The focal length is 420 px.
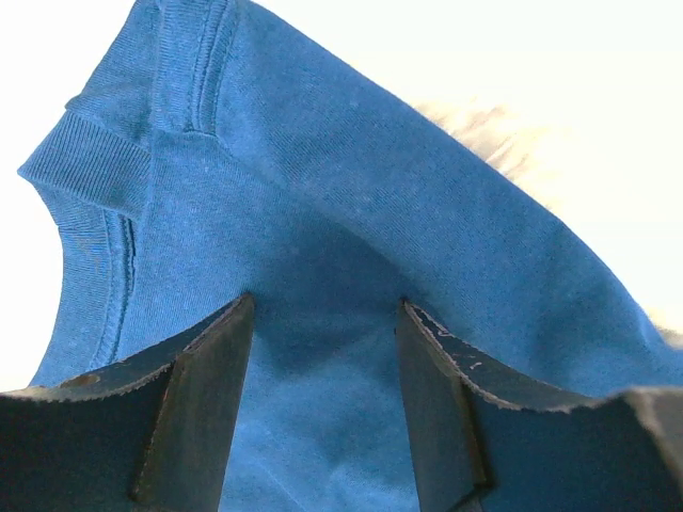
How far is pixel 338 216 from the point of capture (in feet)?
0.456

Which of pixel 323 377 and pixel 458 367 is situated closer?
pixel 458 367

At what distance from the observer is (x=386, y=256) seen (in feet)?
0.471

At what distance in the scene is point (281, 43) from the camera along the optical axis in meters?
0.123

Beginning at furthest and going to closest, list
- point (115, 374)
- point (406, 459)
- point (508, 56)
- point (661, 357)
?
point (406, 459) > point (661, 357) > point (508, 56) > point (115, 374)

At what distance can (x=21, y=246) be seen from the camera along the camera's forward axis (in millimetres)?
152

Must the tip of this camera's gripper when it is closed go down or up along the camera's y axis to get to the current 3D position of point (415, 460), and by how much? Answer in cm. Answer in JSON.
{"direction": "down", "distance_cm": 3.8}

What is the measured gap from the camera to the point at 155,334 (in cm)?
16.0

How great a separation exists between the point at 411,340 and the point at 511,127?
0.240 ft

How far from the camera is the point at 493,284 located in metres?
0.146

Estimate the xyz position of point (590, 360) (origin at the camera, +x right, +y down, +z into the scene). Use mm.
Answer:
(91, 37, 150)

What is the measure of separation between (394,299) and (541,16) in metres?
0.098

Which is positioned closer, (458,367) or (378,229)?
(458,367)

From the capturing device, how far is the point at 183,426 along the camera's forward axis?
0.284 ft

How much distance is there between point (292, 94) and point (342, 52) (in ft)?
0.063

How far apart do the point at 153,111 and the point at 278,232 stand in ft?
0.181

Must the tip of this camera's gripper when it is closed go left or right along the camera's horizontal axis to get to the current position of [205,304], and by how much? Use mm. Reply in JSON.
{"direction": "left", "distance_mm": 44}

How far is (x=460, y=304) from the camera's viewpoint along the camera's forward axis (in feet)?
0.487

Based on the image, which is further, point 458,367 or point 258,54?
point 258,54

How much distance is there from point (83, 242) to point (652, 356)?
208mm

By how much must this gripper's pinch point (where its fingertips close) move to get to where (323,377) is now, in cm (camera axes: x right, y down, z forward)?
(0.0, 2.9, 1.4)

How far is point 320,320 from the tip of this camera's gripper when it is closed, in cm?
0.7

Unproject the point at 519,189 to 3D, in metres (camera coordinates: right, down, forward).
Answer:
(0.058, -0.023, 0.135)

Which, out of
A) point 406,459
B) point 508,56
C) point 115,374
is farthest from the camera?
point 406,459

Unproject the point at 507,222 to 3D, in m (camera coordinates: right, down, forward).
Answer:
(0.056, -0.012, 0.139)

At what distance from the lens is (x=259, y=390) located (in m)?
0.166

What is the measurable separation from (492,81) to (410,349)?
8.4 cm
